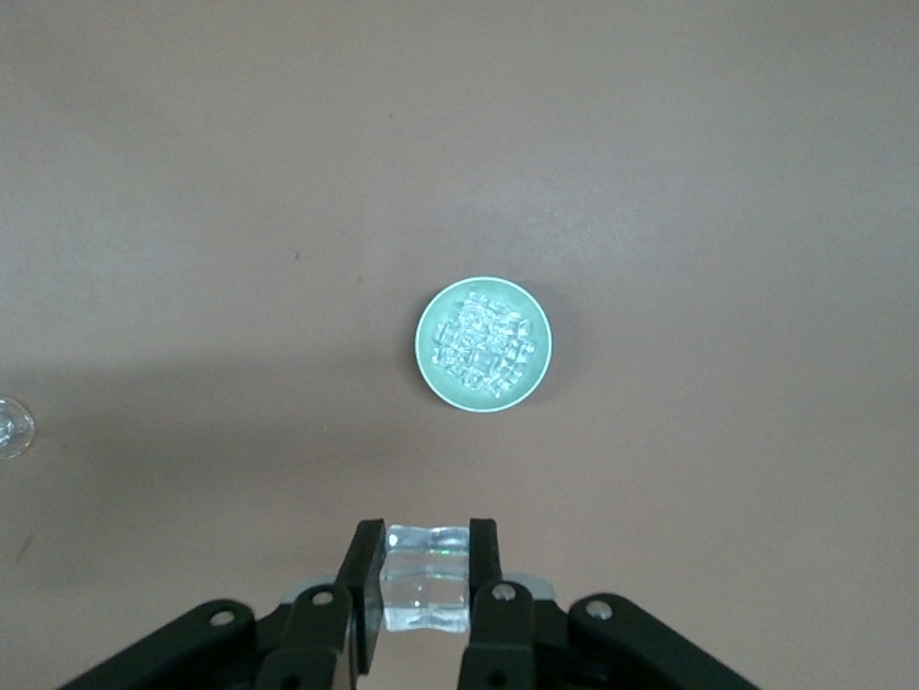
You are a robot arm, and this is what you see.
> Could a parallel gripper set to 5 cm close around the green bowl at 445,384?
no
